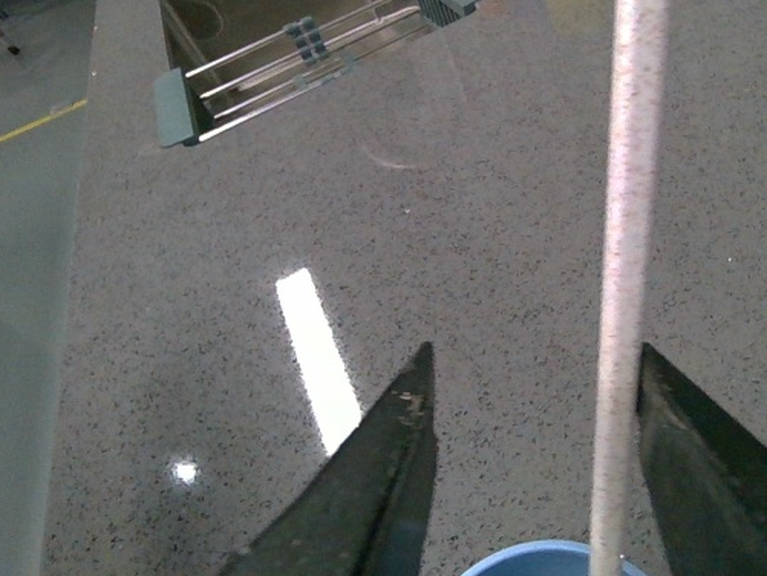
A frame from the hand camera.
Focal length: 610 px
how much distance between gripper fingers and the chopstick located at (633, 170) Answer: Something like 0.038 m.
